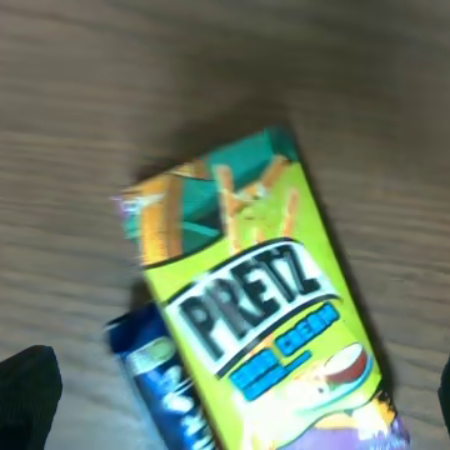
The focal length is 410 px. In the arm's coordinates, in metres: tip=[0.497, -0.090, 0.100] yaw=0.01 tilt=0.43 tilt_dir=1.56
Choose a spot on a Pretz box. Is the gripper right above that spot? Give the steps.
Pretz box: at (256, 314)
Spot straight below the gripper: (242, 302)
Gap right in the image ≈ 0.006 m
Gap up in the image ≈ -0.005 m
Image right, in the arm's axes = (cos(yaw), sin(yaw)) = (cos(0.01), sin(0.01)) = (1.000, 0.010)
Image up, in the arm's axes = (-sin(yaw), cos(yaw)) = (-0.010, 1.000)
Move = gap right × image right + gap up × image up = 0.006 × (1.000, 0.010) + (-0.005) × (-0.010, 1.000) = (0.006, -0.005) m
New position = tip + move = (0.497, -0.090) + (0.006, -0.005) = (0.503, -0.095) m
Length of the move = √(0.006² + (-0.005)²) = 0.008 m
Lined up (within 0.02 m)? 0.008 < 0.02, so yes
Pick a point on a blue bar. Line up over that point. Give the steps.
Blue bar: at (158, 390)
Spot straight below the gripper: (242, 302)
Gap right in the image ≈ -0.037 m
Gap up in the image ≈ -0.041 m
Image right, in the arm's axes = (cos(yaw), sin(yaw)) = (cos(0.01), sin(0.01)) = (1.000, 0.010)
Image up, in the arm's axes = (-sin(yaw), cos(yaw)) = (-0.010, 1.000)
Move = gap right × image right + gap up × image up = -0.037 × (1.000, 0.010) + (-0.041) × (-0.010, 1.000) = (-0.037, -0.041) m
New position = tip + move = (0.497, -0.090) + (-0.037, -0.041) = (0.460, -0.131) m
Length of the move = √((-0.037)² + (-0.041)²) = 0.055 m
Already lined up (within 0.02 m)? 0.055 ≥ 0.02, so no
